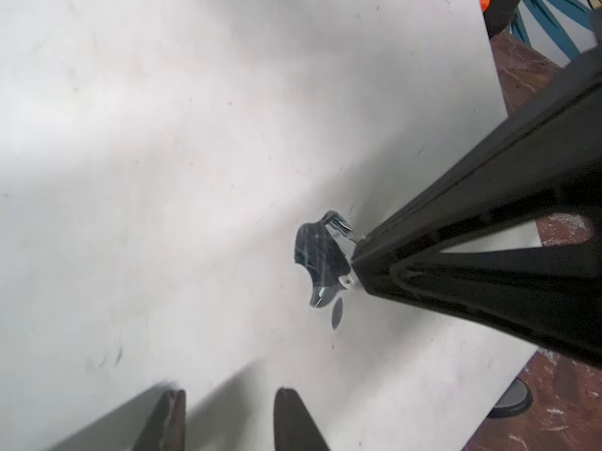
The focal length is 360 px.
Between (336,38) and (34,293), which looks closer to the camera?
(34,293)

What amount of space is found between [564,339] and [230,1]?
0.421ft

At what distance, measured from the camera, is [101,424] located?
0.272ft

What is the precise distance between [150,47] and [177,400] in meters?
0.09

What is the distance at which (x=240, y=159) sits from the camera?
11.2cm

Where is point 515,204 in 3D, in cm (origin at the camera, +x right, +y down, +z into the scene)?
(4.6, -0.5, 9.0)

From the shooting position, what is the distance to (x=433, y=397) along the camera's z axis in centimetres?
16.9

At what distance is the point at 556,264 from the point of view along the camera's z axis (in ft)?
0.38

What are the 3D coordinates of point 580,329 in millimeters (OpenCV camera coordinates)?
(66, 23, 105)

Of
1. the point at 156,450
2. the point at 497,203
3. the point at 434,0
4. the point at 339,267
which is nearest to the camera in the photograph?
the point at 156,450

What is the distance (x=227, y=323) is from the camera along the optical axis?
0.11 metres

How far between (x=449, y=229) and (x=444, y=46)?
12.0cm

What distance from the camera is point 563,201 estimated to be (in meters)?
0.08

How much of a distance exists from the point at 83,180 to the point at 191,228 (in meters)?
0.03

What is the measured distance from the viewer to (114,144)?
0.09 metres

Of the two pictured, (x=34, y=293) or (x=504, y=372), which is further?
(x=504, y=372)

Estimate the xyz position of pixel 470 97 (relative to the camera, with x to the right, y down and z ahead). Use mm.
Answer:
(83, -62, 200)

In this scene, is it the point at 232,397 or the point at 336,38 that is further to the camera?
the point at 336,38

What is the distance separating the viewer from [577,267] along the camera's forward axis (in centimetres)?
11.4

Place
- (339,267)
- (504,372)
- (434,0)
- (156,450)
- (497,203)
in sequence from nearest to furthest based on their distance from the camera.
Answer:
(156,450) → (497,203) → (339,267) → (434,0) → (504,372)

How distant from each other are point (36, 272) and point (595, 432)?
28.5cm

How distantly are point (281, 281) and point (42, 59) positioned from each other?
0.09 metres

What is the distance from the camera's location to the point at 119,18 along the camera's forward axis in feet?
0.29
